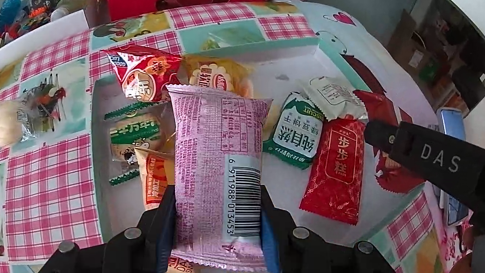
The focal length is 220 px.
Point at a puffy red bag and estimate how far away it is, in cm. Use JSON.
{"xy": [146, 72], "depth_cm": 17.5}
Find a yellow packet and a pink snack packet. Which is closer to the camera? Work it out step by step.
Yellow packet: pixel (220, 77), depth ≈ 18.5 cm
Pink snack packet: pixel (214, 160), depth ≈ 10.1 cm
Comparison: 10.1 < 18.5
Closer to the camera: pink snack packet
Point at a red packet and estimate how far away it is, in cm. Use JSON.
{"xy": [335, 172], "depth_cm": 18.0}
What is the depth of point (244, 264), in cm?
8.9
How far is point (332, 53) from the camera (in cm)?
25.4
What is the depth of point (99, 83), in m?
0.212
